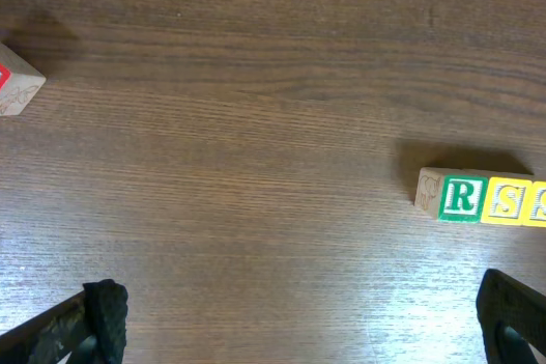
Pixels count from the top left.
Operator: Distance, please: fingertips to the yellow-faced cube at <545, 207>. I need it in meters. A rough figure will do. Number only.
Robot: 0.21
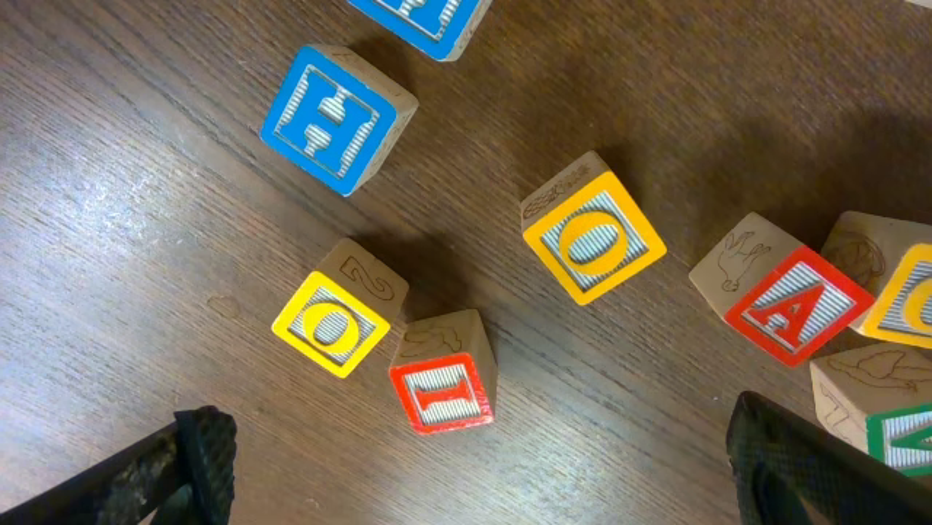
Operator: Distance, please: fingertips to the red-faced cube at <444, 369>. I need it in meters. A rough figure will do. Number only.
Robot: 0.06
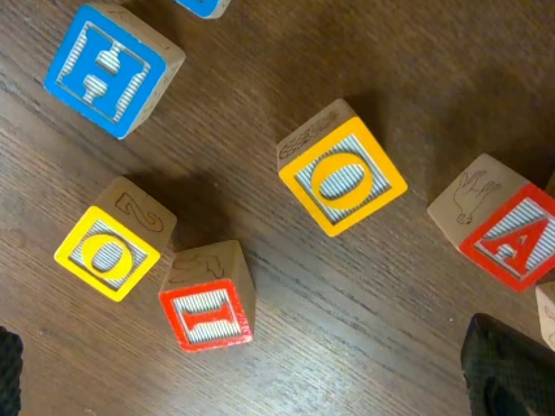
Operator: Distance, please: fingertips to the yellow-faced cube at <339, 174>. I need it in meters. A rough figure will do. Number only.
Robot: 0.07
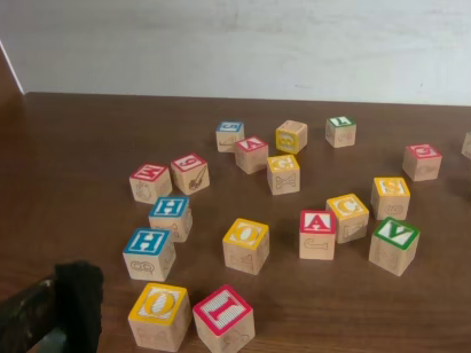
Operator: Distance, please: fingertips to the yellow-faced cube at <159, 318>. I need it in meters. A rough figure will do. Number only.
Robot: 0.18
